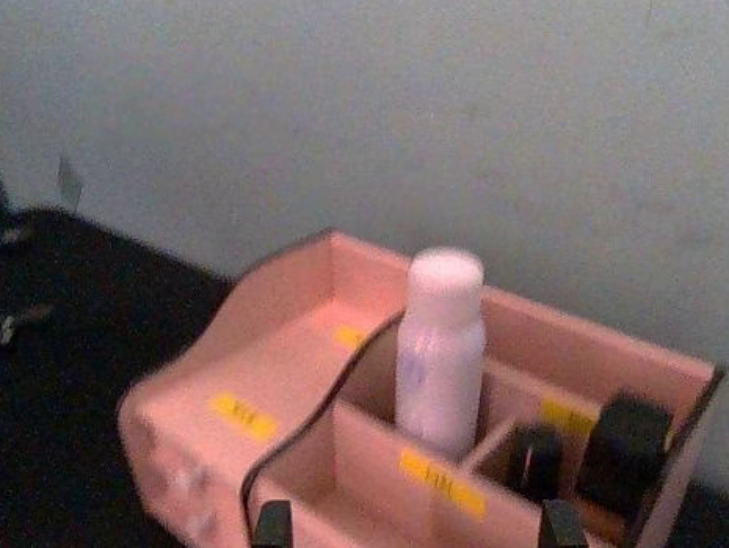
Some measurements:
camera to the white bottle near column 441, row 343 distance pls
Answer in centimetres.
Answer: 29.0 cm, roughly.
